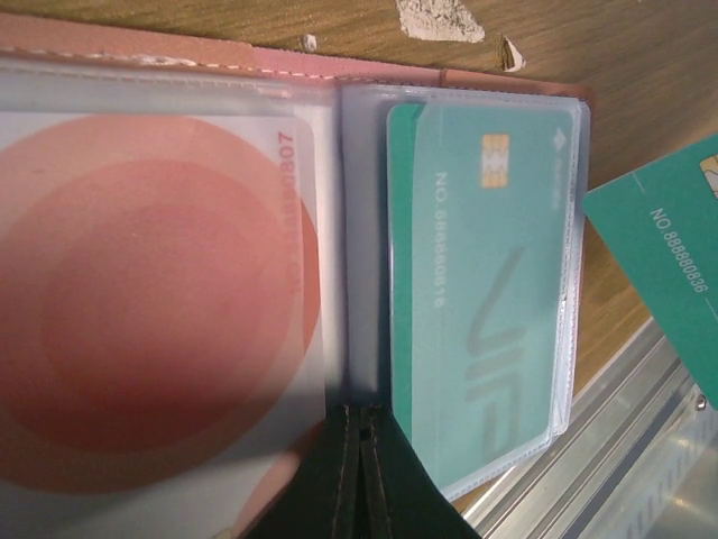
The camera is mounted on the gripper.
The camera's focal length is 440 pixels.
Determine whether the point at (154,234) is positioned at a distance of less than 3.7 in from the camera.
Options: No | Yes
Yes
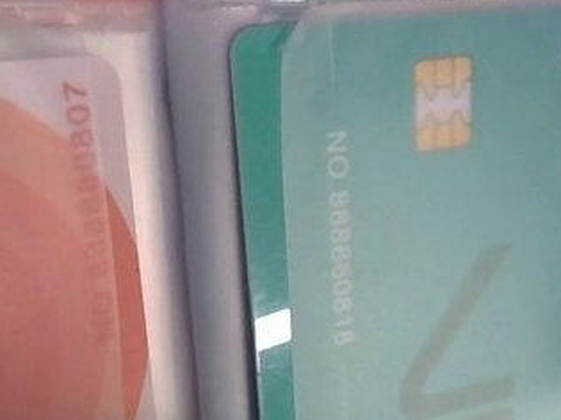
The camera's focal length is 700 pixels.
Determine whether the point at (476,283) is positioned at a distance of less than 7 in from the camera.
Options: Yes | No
Yes
